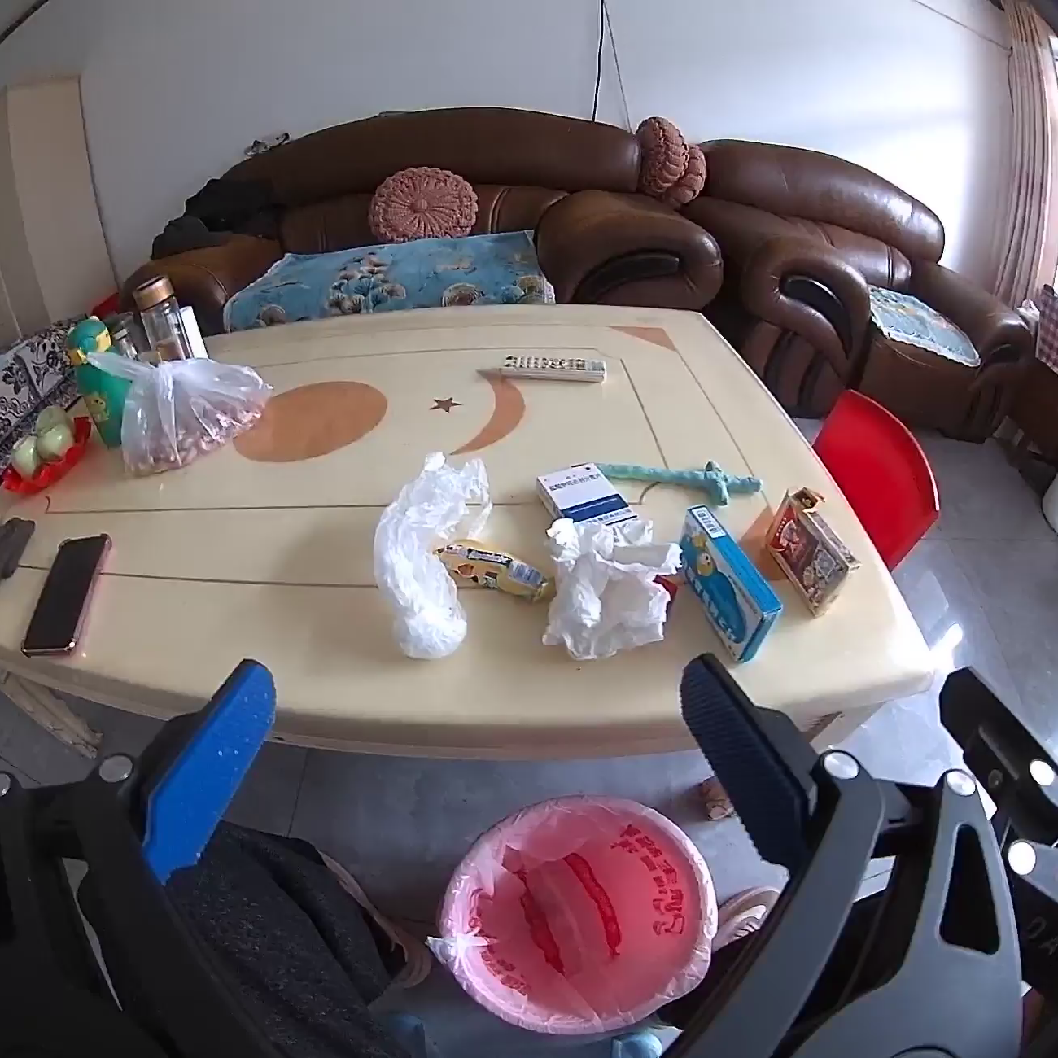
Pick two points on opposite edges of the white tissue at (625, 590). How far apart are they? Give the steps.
Physical size ≈ 7.8 cm
Opposite edges: (556, 587), (666, 592)
Size in the image = √((666 - 556)² + (592 - 587)²) = 110 px
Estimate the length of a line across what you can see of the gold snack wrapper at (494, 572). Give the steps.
Physical size ≈ 9.3 cm
Opposite edges: (437, 550), (546, 593)
Size in the image = √((546 - 437)² + (593 - 550)²) = 117 px
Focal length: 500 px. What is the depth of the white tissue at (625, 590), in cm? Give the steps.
Depth = focal length · physical size / size in the image = 500 · 7.8 / 110 = 35.5 cm
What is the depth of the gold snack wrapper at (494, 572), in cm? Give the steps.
Depth = focal length · physical size / size in the image = 500 · 9.3 / 117 = 39.7 cm
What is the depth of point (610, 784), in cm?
69.1
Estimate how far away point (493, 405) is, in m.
0.607
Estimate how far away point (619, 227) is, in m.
1.073
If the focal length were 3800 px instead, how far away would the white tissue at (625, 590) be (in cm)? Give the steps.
Depth = focal length · physical size / size in the image = 3800 · 7.8 / 110 = 269.5 cm
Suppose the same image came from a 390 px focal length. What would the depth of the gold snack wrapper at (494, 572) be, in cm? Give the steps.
Depth = focal length · physical size / size in the image = 390 · 9.3 / 117 = 31.0 cm
